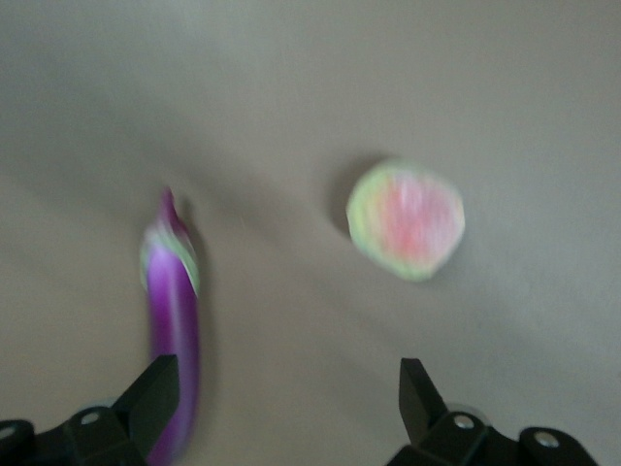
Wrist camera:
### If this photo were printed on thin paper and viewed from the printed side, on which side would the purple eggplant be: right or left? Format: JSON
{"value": "left"}

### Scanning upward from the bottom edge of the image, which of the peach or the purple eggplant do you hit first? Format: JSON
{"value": "the purple eggplant"}

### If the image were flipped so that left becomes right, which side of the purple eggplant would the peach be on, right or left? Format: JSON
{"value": "left"}

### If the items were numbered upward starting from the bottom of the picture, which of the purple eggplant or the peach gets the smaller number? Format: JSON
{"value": "the purple eggplant"}

